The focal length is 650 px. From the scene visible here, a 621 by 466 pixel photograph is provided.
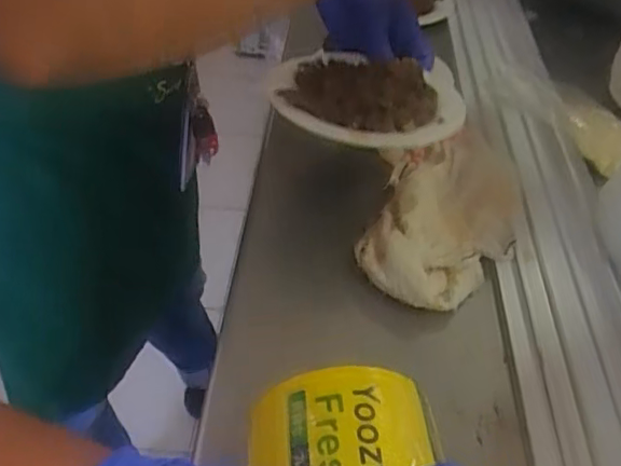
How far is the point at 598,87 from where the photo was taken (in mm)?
728

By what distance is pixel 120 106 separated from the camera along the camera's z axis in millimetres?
551

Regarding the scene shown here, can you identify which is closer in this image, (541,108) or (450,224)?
(450,224)

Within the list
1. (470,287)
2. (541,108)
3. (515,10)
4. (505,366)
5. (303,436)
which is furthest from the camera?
(515,10)

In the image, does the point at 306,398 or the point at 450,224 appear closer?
the point at 306,398

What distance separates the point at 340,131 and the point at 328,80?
0.079 meters

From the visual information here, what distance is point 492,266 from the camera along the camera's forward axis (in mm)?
478

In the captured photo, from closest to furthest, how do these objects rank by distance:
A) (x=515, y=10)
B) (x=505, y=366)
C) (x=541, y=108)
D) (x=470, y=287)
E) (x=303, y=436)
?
(x=303, y=436) < (x=505, y=366) < (x=470, y=287) < (x=541, y=108) < (x=515, y=10)

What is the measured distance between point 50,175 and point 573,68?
57.3 cm

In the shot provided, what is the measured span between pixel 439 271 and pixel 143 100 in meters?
0.293

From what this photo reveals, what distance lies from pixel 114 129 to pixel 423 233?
28.7 centimetres

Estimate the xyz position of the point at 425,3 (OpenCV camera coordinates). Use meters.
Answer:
(0.152, -0.303, 0.864)

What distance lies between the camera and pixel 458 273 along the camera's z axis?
0.457m

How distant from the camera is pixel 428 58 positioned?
56.4 cm

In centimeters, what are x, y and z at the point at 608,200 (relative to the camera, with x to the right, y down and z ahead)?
(22.4, -2.5, 49.1)

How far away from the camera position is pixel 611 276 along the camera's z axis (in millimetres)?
470

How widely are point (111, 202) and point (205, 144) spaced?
110 millimetres

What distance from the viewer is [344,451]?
265 millimetres

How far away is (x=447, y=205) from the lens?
0.509 metres

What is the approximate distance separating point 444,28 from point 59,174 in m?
0.506

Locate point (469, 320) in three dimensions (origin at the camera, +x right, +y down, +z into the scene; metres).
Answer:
(0.108, 0.059, 0.442)

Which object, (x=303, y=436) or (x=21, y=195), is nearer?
(x=303, y=436)

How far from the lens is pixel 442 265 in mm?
458
